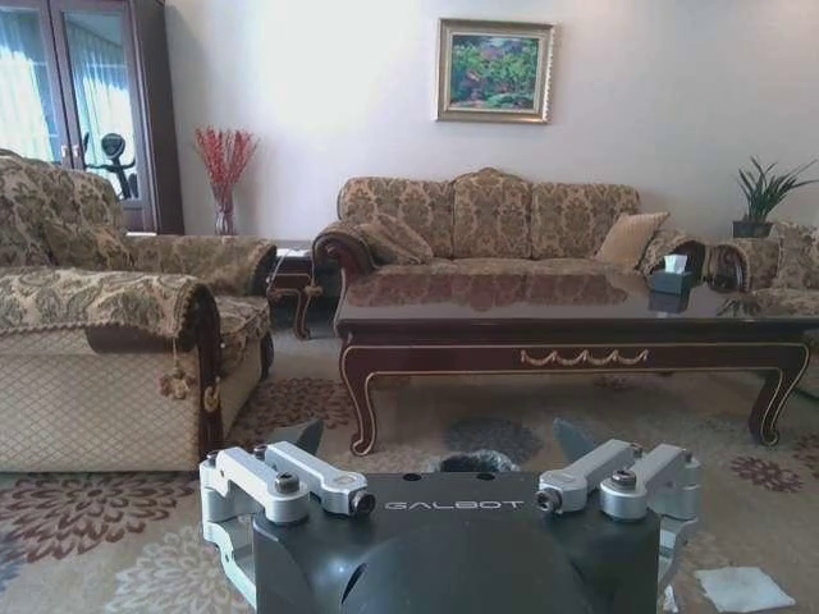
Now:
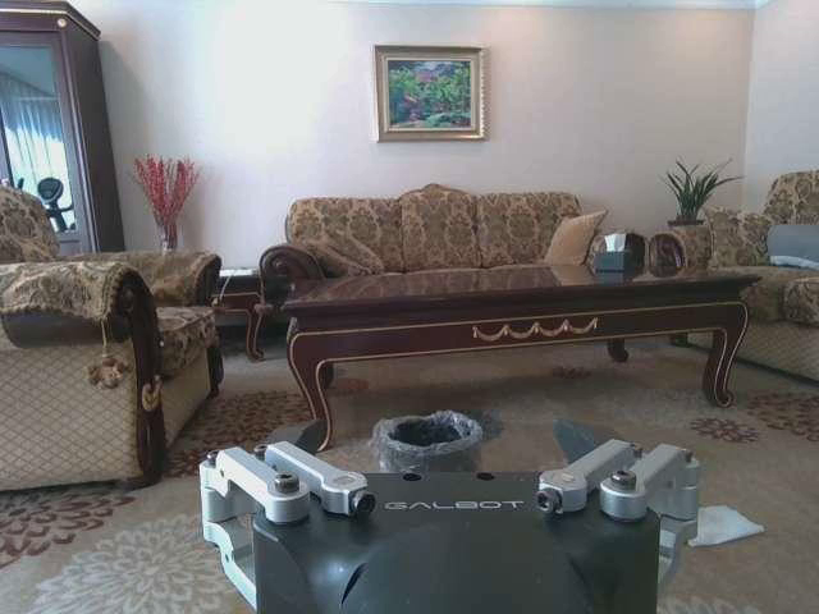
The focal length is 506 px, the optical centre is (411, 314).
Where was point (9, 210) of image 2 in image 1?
[85, 198]
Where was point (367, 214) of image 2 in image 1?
[420, 197]
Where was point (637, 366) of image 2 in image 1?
[684, 384]
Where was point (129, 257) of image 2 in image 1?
[191, 243]
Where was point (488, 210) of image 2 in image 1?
[543, 200]
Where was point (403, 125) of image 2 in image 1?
[463, 105]
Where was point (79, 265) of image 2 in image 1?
[154, 280]
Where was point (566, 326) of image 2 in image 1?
[615, 356]
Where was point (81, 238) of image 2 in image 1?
[143, 206]
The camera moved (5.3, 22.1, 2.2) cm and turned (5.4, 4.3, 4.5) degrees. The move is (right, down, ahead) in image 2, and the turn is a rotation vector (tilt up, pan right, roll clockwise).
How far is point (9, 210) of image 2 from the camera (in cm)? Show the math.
In image 1: (85, 198)
Lens distortion: small
With the camera's turn undone = (85, 198) rotated by (-5.4, -4.3, -4.5) degrees = (27, 271)
Parallax in y = 271 − 210 = 61 px
Pixels from centre = 271 − 314 = -43 px
Depth = (focal length × move down − pixels from centre × move ahead) ÷ parallax = (506 × 22.1 − (-43) × 2.2) ÷ 61 = (11182.6 − (-94.6)) ÷ 61 = 11277.2 ÷ 61 = 184.9 cm
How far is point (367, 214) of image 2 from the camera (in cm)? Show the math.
In image 1: (420, 197)
Lens distortion: small
With the camera's turn undone = (420, 197) rotated by (-5.4, -4.3, -4.5) degrees = (375, 247)
Parallax in y = 247 − 214 = 33 px
Pixels from centre = 247 − 314 = -67 px
Depth = (focal length × move down − pixels from centre × move ahead) ÷ parallax = (506 × 22.1 − (-67) × 2.2) ÷ 33 = (11182.6 − (-147.4)) ÷ 33 = 11330 ÷ 33 = 343.3 cm
